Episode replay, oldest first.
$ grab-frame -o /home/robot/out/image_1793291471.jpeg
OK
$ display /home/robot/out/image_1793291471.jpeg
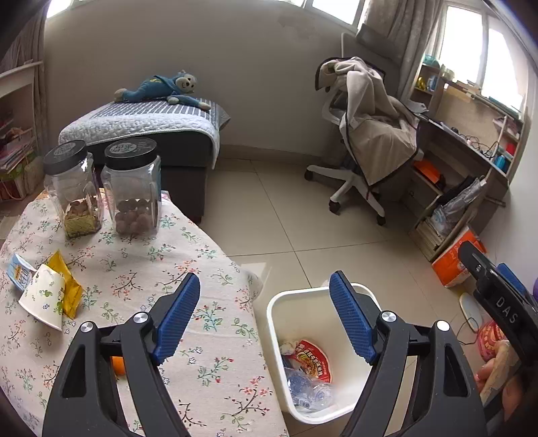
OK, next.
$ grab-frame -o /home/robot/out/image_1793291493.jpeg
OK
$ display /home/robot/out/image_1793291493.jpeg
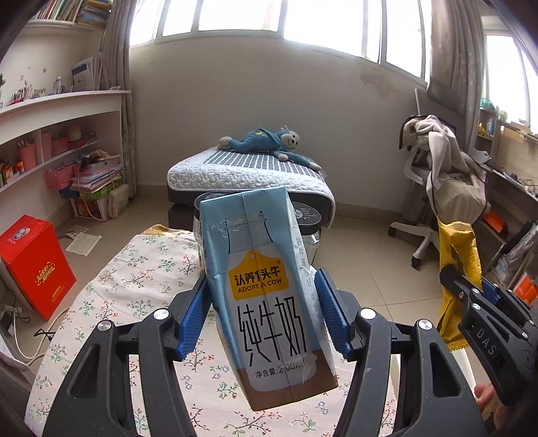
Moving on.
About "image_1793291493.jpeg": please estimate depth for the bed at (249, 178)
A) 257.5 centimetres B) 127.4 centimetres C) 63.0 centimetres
C
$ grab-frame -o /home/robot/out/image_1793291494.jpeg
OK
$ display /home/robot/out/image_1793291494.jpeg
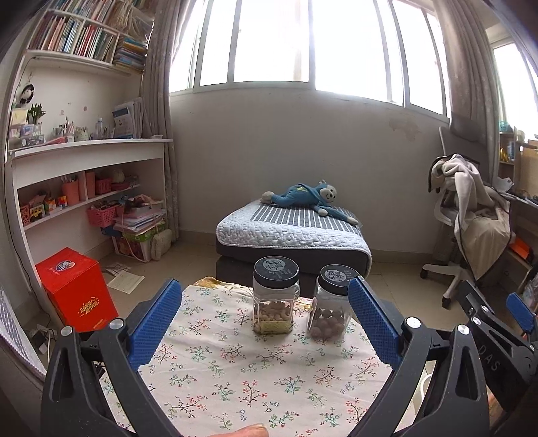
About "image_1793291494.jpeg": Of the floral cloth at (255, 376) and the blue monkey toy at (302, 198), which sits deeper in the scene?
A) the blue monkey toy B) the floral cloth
A
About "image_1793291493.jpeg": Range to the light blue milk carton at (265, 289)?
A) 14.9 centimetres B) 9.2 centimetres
B
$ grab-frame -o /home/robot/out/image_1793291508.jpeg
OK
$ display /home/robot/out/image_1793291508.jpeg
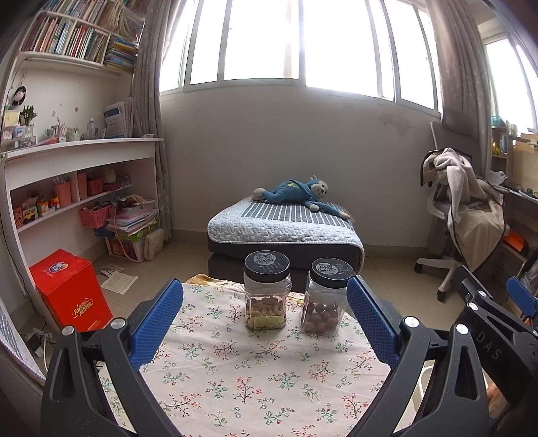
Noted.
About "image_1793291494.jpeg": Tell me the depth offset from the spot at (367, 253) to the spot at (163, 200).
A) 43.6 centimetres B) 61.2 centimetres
B
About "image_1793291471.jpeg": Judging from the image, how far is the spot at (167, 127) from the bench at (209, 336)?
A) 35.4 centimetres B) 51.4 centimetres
B
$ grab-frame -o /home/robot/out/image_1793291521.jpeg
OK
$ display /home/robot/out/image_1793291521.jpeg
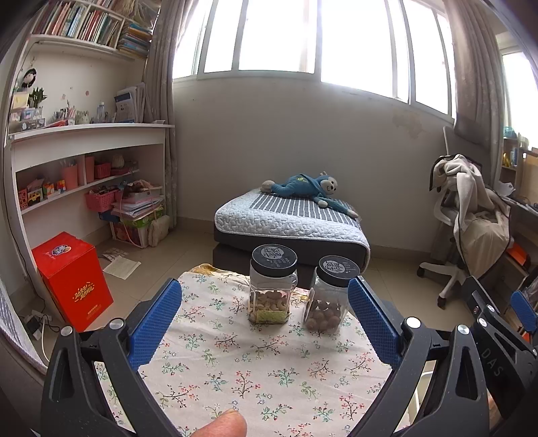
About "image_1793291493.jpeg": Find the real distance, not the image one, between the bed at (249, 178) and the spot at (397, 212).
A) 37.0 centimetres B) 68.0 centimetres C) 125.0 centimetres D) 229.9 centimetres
C
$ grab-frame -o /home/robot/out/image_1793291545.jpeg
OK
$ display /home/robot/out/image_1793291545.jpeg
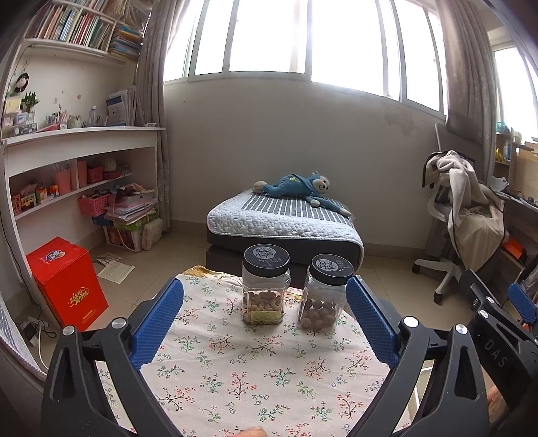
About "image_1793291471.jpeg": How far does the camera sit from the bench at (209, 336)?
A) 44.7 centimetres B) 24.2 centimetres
B
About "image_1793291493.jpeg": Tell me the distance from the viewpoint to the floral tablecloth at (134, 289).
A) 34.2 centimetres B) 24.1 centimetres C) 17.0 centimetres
A
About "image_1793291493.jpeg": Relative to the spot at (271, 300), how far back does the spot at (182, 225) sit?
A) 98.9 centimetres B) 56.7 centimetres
B
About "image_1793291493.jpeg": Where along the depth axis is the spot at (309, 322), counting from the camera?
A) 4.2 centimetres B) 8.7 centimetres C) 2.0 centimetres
B
